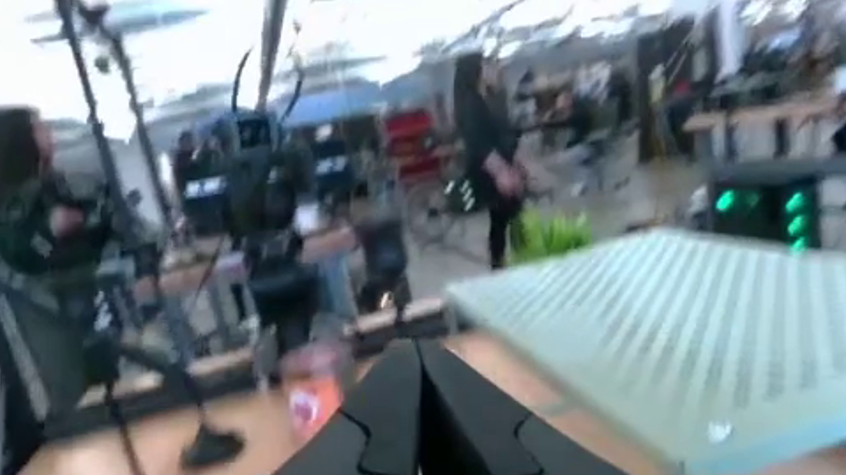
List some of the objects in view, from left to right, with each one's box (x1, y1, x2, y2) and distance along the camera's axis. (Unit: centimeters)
black round stand base: [180, 424, 244, 471], 58.9 cm
green plant: [510, 210, 592, 265], 61.2 cm

